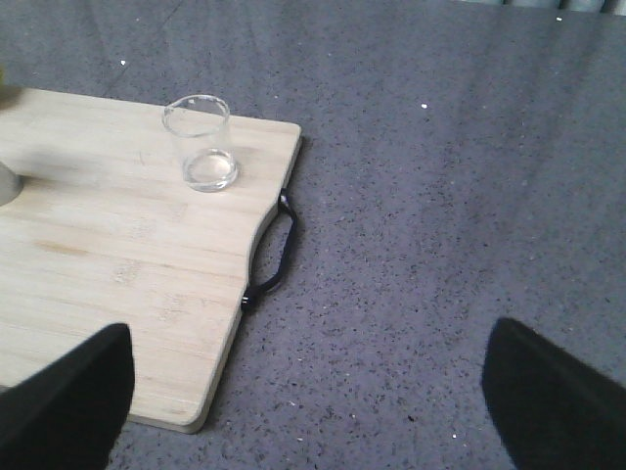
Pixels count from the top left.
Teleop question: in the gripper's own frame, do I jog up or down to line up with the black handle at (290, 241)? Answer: down
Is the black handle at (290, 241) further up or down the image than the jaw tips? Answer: up
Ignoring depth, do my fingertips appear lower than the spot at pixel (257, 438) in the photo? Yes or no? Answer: no
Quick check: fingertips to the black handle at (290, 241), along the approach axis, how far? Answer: roughly 9.2 inches
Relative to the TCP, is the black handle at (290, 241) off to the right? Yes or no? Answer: no
